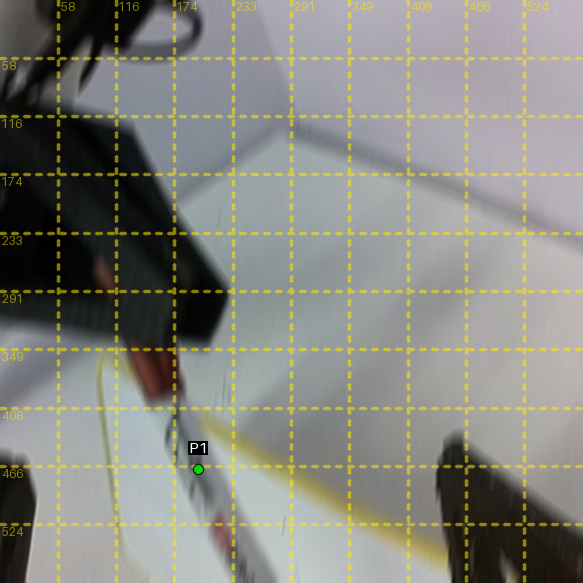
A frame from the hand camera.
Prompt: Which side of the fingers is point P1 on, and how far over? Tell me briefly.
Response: About 0.4 inches left, I think.

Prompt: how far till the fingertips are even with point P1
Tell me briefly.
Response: Around 0.6 inches forward.

